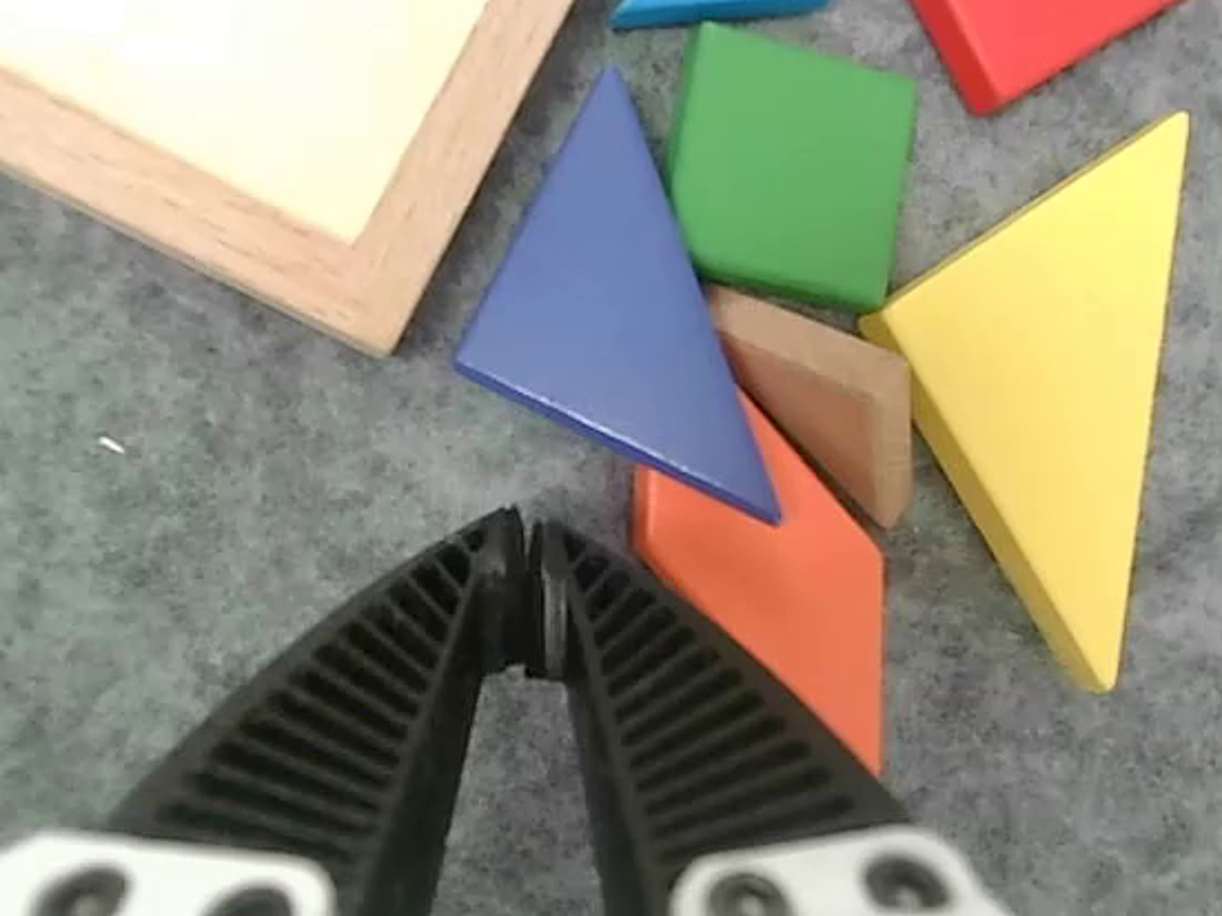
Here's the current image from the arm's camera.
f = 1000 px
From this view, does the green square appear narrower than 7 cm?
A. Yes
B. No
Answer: A
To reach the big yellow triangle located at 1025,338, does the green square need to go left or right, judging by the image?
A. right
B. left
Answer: A
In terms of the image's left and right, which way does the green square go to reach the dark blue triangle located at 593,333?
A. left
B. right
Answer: A
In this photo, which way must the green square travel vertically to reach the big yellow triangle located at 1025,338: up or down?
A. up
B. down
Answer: B
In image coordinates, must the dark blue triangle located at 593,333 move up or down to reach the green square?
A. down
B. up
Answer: B
